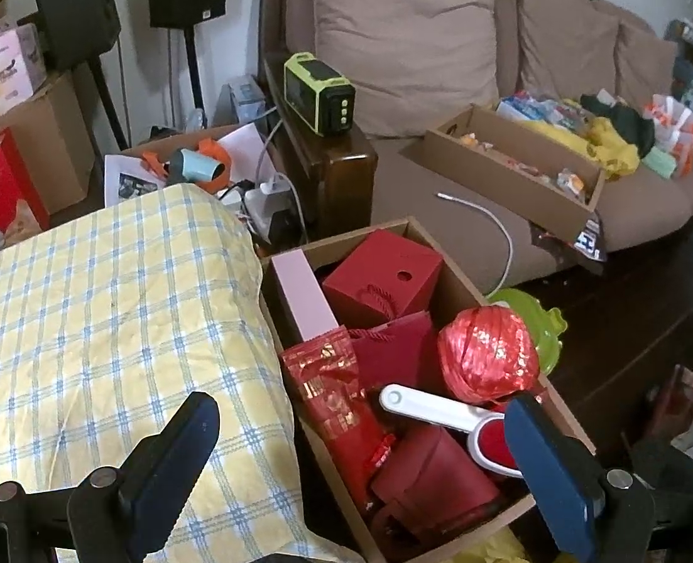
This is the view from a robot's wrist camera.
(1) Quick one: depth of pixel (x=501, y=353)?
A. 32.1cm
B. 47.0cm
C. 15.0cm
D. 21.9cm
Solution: A.
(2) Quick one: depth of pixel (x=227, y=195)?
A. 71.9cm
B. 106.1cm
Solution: A.
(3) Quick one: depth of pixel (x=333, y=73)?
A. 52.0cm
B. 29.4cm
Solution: A.
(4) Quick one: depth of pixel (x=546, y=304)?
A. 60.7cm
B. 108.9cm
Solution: B.
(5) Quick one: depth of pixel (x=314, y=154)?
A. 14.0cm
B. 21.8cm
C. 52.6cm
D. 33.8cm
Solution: C.
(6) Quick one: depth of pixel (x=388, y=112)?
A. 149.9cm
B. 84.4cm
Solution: B.
